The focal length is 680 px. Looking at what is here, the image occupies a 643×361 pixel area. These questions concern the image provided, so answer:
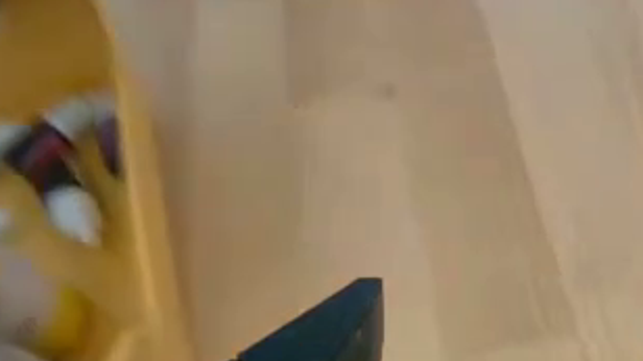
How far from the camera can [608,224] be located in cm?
25.1

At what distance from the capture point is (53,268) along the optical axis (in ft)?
0.996

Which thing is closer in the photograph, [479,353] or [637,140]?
[479,353]

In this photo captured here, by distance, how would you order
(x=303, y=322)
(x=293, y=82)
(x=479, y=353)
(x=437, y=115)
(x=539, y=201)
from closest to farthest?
1. (x=303, y=322)
2. (x=479, y=353)
3. (x=539, y=201)
4. (x=437, y=115)
5. (x=293, y=82)

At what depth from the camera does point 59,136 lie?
32.0 centimetres

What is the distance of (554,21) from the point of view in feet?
1.024

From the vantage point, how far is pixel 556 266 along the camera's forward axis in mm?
248

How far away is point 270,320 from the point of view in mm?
267

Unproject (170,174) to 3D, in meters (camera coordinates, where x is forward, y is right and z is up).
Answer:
(0.316, -0.065, 0.003)

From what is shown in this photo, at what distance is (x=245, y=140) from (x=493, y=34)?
12.7 cm

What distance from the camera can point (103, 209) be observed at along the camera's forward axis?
1.016ft

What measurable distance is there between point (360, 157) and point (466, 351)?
3.87 inches

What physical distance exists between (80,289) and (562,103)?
0.217m

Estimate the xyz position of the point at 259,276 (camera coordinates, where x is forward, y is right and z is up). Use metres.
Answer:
(0.278, -0.023, -0.038)

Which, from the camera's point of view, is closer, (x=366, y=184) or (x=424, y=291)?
(x=424, y=291)

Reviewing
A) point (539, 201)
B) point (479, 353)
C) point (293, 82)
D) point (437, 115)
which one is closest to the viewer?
point (479, 353)

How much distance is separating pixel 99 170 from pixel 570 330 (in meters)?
0.214

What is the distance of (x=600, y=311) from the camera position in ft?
0.770

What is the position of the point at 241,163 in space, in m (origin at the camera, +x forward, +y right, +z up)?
(0.310, -0.034, 0.007)

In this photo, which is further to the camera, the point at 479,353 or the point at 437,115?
the point at 437,115

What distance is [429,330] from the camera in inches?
9.77

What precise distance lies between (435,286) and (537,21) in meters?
0.144

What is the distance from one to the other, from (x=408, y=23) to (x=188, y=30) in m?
0.114
